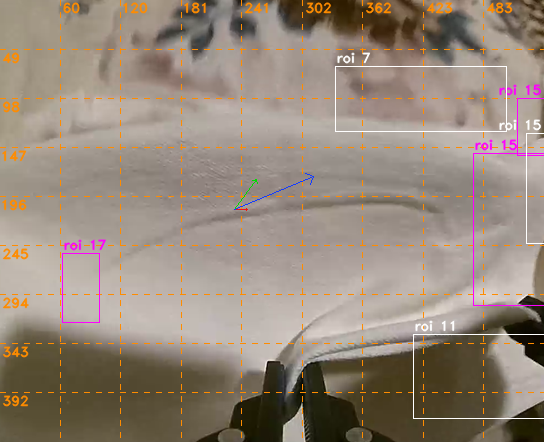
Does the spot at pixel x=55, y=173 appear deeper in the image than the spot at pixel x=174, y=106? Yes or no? No.
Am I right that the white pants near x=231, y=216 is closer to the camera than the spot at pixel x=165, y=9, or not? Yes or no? Yes.
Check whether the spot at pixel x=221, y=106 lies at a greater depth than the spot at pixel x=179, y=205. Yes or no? Yes.
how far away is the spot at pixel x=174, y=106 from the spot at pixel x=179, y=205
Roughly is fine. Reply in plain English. Somewhere around 7 centimetres.
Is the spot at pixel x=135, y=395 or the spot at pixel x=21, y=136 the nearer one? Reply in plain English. The spot at pixel x=135, y=395, I think.
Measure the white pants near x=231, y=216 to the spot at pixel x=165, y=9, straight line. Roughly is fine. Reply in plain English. It's about 18 centimetres.
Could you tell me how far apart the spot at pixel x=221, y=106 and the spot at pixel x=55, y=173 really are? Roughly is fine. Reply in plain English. Looks like 10 centimetres.
